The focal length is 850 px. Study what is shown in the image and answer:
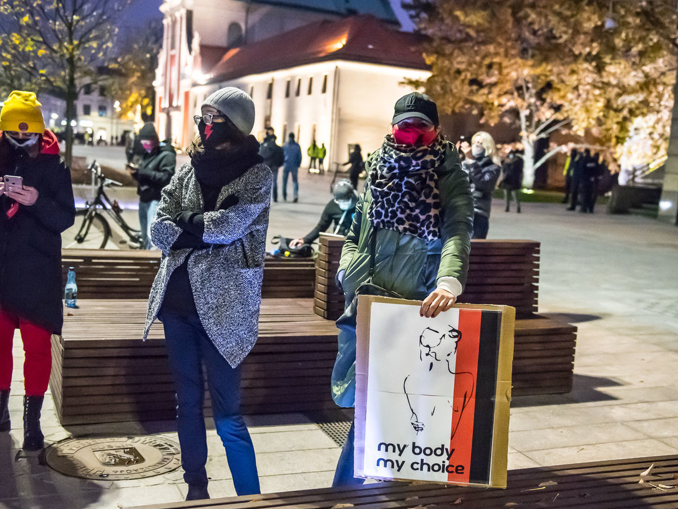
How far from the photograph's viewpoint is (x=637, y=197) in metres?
27.0

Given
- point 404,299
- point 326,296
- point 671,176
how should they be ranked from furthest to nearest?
point 671,176, point 326,296, point 404,299

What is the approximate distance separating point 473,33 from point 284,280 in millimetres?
30013

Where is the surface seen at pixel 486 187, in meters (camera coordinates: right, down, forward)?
(1.57, -0.71, 9.05)

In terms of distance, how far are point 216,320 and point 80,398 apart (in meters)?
2.02

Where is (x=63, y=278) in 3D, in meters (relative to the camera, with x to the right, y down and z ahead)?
(-2.41, 0.21, 7.46)

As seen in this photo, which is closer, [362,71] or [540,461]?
[540,461]

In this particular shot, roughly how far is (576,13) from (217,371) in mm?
29482

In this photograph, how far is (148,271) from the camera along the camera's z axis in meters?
7.50

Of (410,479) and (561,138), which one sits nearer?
(410,479)

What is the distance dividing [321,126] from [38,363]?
46.2m

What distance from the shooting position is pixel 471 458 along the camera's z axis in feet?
10.9

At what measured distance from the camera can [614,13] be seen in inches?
1163

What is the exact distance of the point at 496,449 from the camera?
10.8ft

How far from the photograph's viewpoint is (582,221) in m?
23.1

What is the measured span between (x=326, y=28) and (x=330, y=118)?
25.4ft

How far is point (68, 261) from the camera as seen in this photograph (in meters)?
7.32

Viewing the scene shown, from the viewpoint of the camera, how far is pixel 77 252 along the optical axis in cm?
755

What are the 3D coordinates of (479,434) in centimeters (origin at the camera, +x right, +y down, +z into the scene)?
(55, 70, 330)

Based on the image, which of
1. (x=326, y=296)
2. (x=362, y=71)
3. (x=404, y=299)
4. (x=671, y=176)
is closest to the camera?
(x=404, y=299)

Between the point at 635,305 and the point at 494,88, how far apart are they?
27237mm

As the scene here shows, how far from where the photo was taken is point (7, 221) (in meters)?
4.51

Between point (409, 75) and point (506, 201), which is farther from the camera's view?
point (409, 75)
